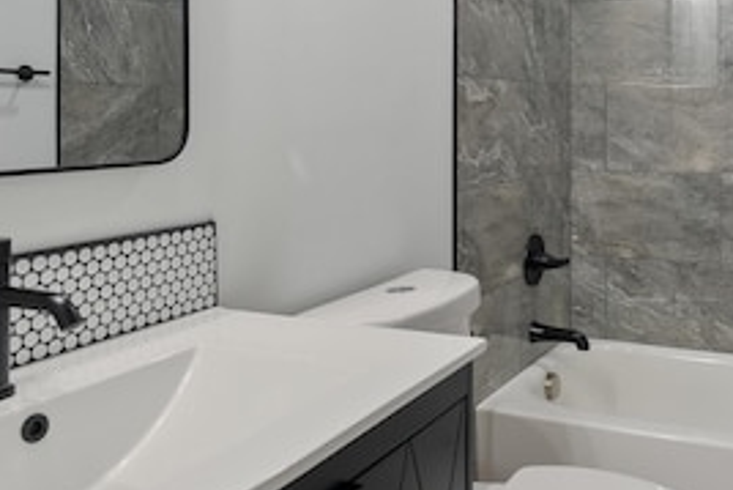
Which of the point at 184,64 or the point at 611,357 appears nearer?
the point at 184,64

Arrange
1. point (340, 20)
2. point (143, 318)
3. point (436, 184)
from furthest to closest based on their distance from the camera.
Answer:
point (436, 184) → point (340, 20) → point (143, 318)

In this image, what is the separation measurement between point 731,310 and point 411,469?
1966mm

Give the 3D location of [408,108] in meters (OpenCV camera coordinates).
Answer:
(0.11, -0.34, 1.99)

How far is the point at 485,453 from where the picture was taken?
240cm

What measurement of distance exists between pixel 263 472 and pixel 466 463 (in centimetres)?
49

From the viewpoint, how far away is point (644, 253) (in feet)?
9.29

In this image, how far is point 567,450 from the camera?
2277 millimetres

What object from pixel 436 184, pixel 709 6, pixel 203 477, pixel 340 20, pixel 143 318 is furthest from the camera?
pixel 709 6

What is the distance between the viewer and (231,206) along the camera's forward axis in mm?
1545

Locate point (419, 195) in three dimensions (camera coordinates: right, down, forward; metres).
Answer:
(0.14, -0.13, 2.05)

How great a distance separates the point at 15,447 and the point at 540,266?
5.95 feet

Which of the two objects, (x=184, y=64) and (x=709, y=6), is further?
(x=709, y=6)

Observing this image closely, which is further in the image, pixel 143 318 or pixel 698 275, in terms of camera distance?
pixel 698 275

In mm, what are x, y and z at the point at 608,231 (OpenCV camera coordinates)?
(885, -45, 2890)

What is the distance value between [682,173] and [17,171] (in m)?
2.17

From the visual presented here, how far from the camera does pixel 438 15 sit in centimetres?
208

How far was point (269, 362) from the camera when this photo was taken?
49.1 inches

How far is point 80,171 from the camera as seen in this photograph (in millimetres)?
1299

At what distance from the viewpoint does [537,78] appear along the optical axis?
8.60 feet

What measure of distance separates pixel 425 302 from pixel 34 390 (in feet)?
2.51

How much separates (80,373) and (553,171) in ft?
6.27

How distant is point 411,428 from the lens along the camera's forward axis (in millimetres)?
1111
